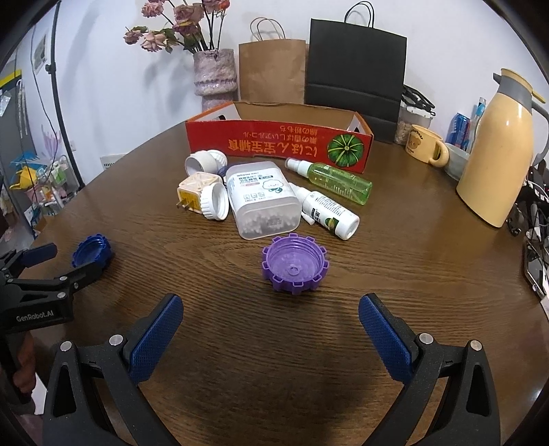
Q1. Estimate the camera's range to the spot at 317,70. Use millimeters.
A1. 408 millimeters

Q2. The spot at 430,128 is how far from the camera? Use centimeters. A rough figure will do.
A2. 49 centimeters

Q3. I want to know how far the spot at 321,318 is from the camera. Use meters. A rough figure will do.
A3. 0.15 meters

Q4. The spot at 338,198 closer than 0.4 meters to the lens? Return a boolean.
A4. true

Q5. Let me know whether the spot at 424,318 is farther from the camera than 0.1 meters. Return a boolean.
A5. true

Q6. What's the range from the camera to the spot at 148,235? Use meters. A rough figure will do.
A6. 0.21 meters

